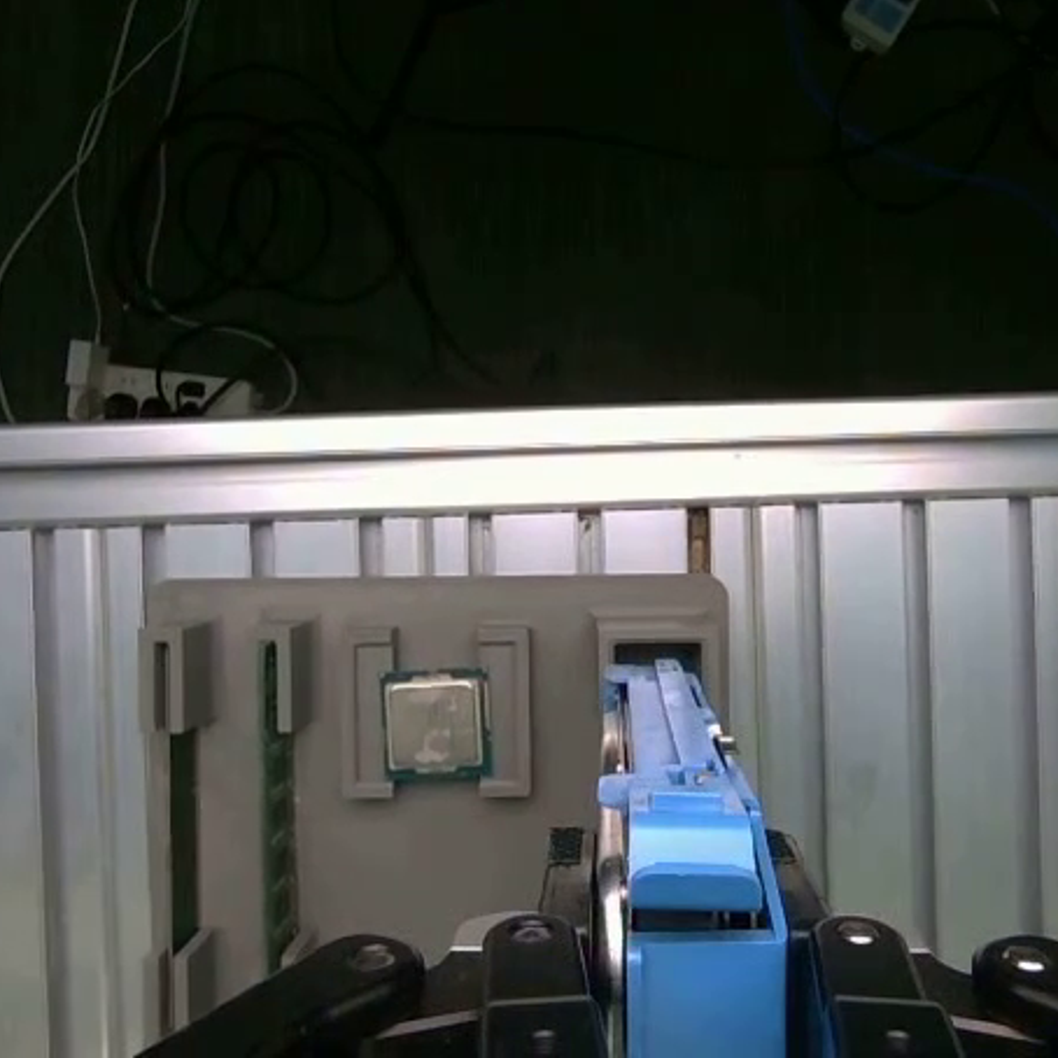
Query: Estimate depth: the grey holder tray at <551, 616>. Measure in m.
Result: 0.325 meters or so.
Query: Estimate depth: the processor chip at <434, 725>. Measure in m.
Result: 0.314 meters or so.
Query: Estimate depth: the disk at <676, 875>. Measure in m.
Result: 0.121 meters or so.
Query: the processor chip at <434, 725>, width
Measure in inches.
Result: It measures about 1.4 inches.
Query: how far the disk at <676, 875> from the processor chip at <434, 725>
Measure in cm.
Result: About 20.7 centimeters.
